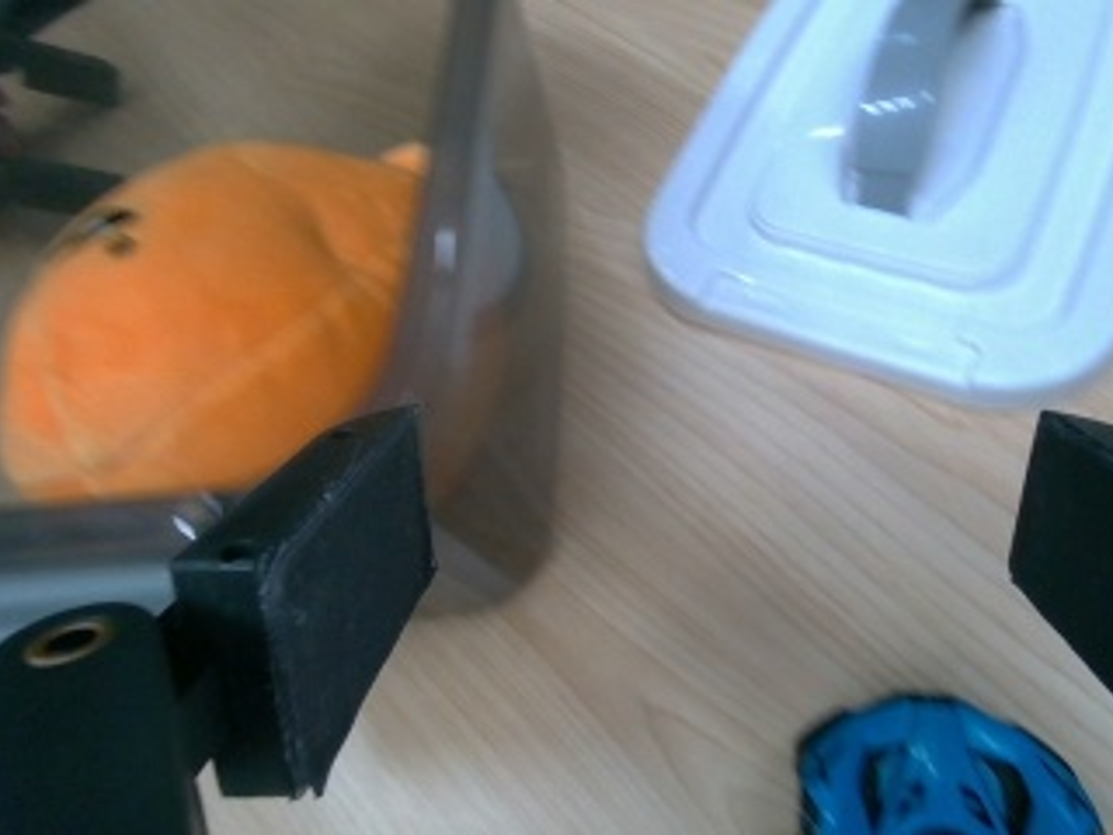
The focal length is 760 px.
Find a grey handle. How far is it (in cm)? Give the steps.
Pixel: (895, 113)
Endpoints: (868, 82), (933, 106)
Size in the image = sqrt((933 - 868)^2 + (106 - 82)^2) = 69 px
Physical size ≈ 2.4 cm
Distance from the camera = focal length * physical size / size in the image = 760 * 2.4 / 69 = 26.4 cm
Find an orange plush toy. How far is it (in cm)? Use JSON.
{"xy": [199, 339], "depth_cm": 15.3}
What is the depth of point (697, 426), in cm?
25.5
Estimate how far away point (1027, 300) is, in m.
0.246
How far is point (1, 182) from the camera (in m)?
0.327
